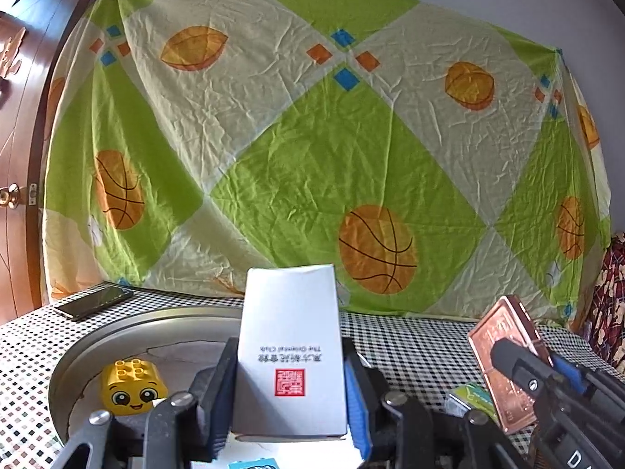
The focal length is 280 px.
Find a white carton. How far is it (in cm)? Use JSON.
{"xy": [290, 390], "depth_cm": 9.5}
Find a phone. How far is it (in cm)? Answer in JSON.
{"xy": [93, 303], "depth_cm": 41.6}
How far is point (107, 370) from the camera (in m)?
0.204
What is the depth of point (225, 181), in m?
0.471
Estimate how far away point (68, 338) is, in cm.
30.2
